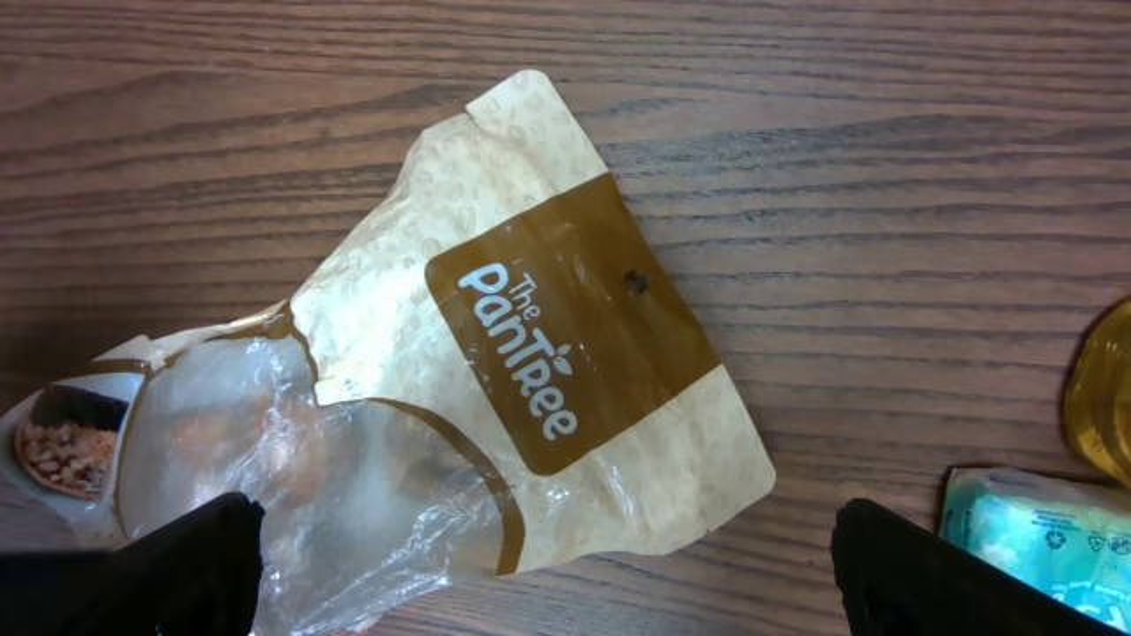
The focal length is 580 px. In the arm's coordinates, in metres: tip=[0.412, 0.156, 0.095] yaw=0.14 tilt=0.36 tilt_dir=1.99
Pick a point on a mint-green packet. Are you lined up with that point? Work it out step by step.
Mint-green packet: at (1043, 527)
Spot straight below the gripper: (587, 420)
Error right in the image ≈ 0.124 m
Error up in the image ≈ -0.028 m
Image right, in the arm's axes = (cos(yaw), sin(yaw)) = (cos(0.14), sin(0.14)) = (0.990, 0.140)
Image up, in the arm's axes = (-sin(yaw), cos(yaw)) = (-0.140, 0.990)
Move = error right × image right + error up × image up = 0.124 × (0.990, 0.140) + (-0.028) × (-0.140, 0.990) = (0.127, -0.010) m
Target = tip + move = (0.412, 0.156) + (0.127, -0.010) = (0.539, 0.146) m
Distance to move = √(0.127² + (-0.010)²) = 0.127 m
Lined up (within 0.02 m)? 0.127 ≥ 0.02, so no
